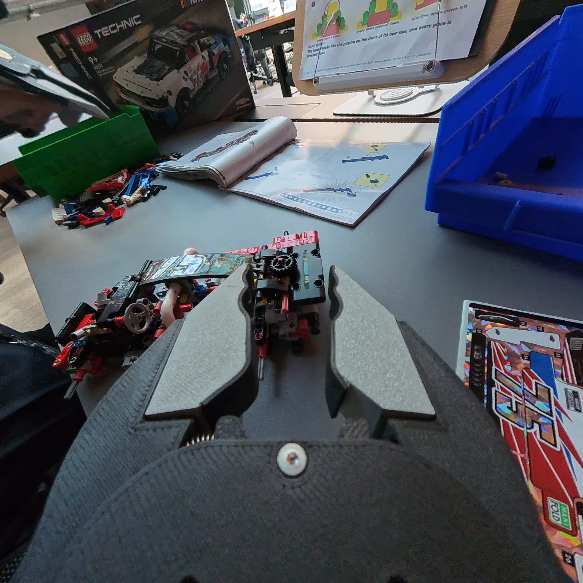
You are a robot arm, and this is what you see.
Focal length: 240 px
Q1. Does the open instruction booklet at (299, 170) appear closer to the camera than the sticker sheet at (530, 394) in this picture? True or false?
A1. false

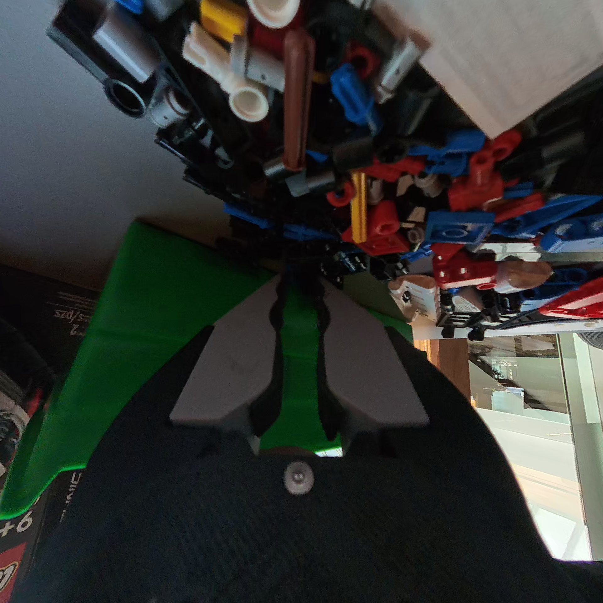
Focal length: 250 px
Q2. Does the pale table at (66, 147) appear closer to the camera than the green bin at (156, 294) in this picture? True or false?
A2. true

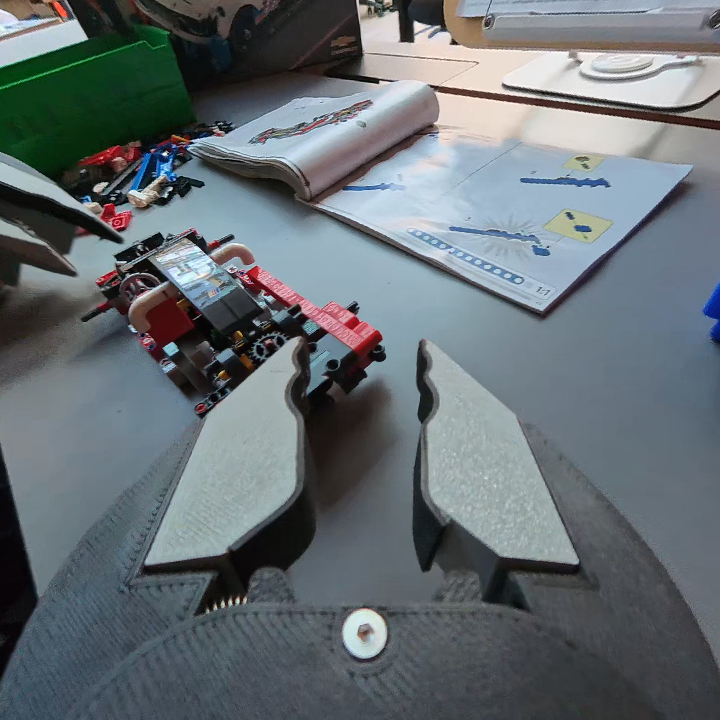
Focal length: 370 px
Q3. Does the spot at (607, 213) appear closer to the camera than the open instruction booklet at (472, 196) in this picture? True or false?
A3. true

